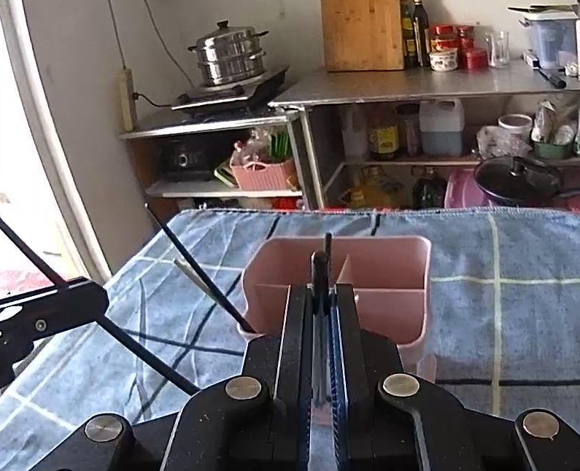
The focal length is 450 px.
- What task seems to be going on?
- The gripper seems to be handling thin, dark, chopstick-like sticks at a divided container, perhaps sorting them into it.
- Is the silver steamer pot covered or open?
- The silver steamer pot is covered with its lid.
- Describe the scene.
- A pink divided container stands on a table with a blue checked cloth, with black gripper parts in front of it. Behind the table are kitchen shelves and counters holding a silver steamer pot, a wooden board, bottles, jars and a black pan.
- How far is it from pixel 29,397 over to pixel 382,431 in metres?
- 0.54 metres
